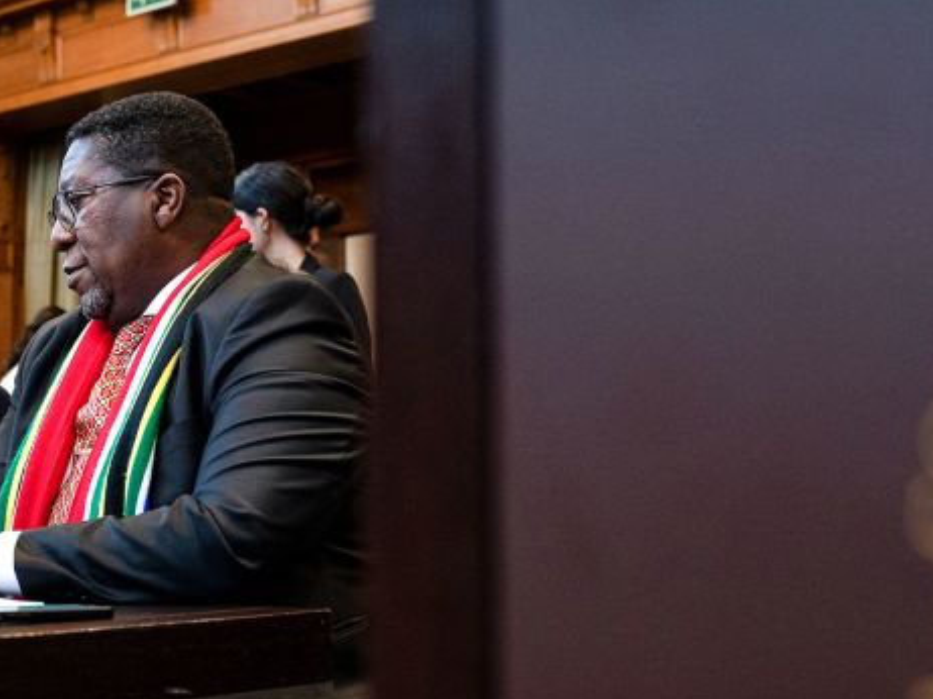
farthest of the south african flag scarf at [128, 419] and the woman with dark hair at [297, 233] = woman with dark hair
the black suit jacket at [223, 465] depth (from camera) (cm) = 224
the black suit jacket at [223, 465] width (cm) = 53
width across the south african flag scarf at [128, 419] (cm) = 17
